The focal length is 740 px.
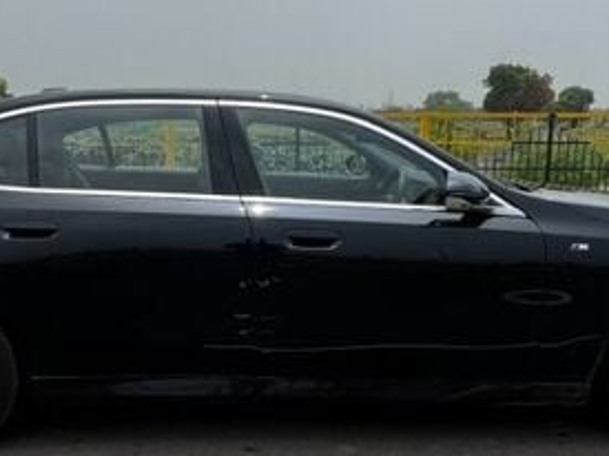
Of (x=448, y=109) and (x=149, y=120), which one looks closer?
(x=149, y=120)

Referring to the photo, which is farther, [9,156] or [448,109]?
[448,109]

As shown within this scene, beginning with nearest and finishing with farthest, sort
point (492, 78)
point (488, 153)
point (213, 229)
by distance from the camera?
point (213, 229) → point (488, 153) → point (492, 78)

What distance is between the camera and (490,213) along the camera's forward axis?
3191 millimetres

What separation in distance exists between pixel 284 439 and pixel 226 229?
100 centimetres

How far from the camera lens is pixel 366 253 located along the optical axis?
310 centimetres

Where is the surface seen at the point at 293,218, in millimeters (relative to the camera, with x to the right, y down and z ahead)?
(-50, -42, 3082)

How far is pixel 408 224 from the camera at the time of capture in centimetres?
313

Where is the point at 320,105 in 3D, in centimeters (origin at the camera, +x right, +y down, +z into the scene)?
(7, -55, 335)

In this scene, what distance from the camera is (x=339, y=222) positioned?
122 inches

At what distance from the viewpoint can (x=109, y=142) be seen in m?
3.27

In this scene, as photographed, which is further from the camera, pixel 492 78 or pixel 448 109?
pixel 492 78

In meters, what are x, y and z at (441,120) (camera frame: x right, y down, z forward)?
(1.47, -1.16, 8.14)

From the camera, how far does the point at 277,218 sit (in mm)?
3076

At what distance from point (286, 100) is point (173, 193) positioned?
67 cm

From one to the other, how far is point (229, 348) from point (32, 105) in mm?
1369

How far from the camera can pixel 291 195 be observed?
316 cm

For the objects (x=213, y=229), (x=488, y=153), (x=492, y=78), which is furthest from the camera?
(x=492, y=78)

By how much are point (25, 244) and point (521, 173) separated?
633cm

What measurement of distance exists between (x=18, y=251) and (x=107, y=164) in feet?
1.77

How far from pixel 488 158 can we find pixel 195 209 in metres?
5.83

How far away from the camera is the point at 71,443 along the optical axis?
3224mm

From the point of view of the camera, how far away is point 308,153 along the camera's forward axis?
11.0ft
